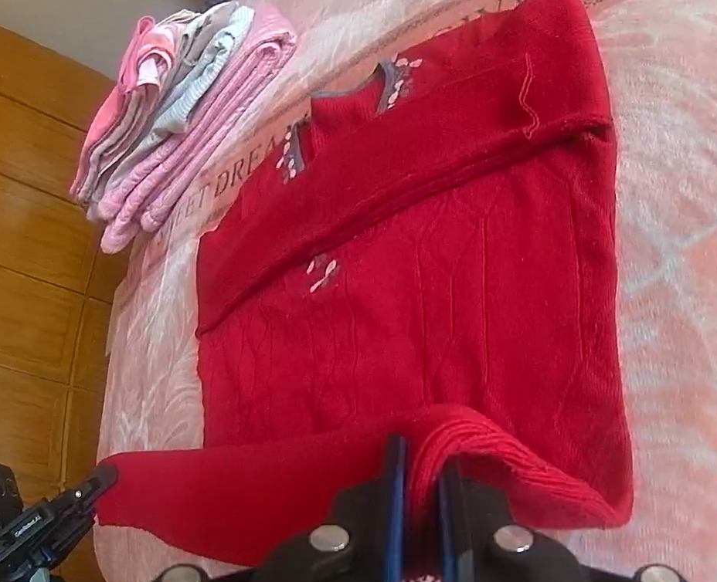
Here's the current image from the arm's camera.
the surface at [38, 136] to the surface at [298, 245] dist: 2091mm.
sensor-to-surface at [38, 136] distance: 1742mm.
distance camera to the surface at [513, 287]: 257mm.
the surface at [433, 358] range from camera: 280mm.
distance camera to the surface at [620, 184]: 230mm.
the surface at [298, 245] or the surface at [125, 5] farther away: The surface at [125, 5].
the surface at [711, 475] camera distance: 150mm.
